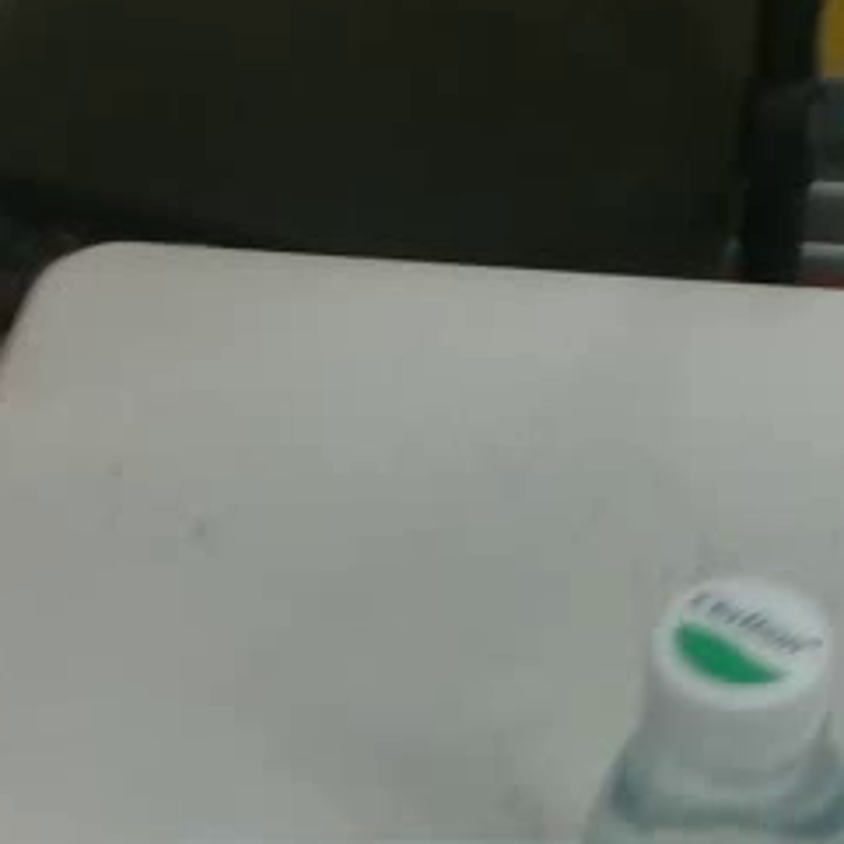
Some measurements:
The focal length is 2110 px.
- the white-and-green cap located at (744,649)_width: 31 millimeters.
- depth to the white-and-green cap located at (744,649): 364 millimeters.
